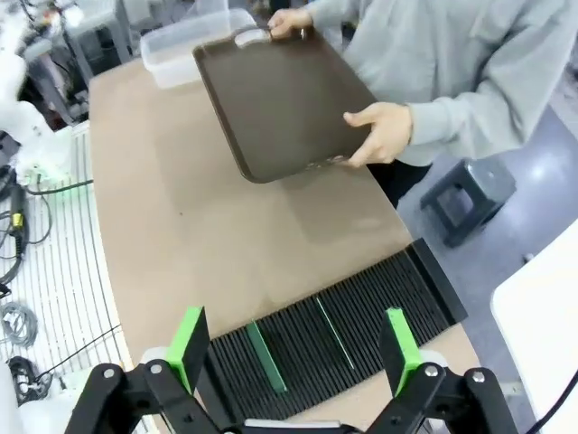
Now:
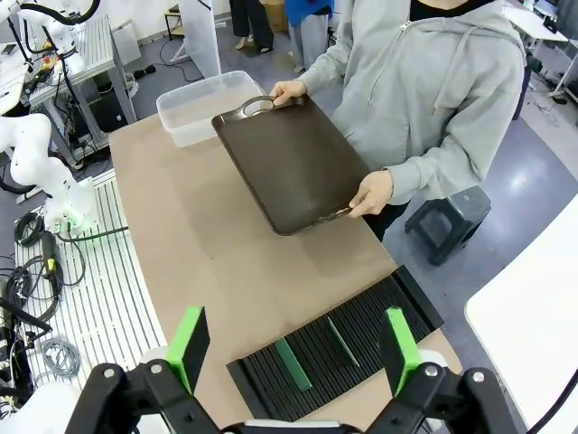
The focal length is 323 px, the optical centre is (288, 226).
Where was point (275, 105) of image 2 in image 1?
[272, 35]
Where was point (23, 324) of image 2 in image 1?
out of view
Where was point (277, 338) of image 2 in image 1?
[251, 320]
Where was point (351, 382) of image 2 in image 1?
[342, 385]
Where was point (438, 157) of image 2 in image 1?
[472, 102]
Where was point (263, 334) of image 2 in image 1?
[234, 313]
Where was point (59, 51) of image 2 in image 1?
[57, 3]
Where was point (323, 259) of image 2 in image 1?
[320, 223]
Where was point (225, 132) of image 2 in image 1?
[207, 65]
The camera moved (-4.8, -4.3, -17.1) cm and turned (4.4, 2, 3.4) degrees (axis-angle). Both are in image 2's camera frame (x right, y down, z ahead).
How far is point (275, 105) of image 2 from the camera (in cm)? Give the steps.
Match in image 1: (272, 35)
Lens distortion: too large to triangulate
Depth ≈ 84.3 cm
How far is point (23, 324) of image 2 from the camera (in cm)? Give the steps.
Match in image 1: out of view, so can't triangulate
Depth ≈ 77.9 cm
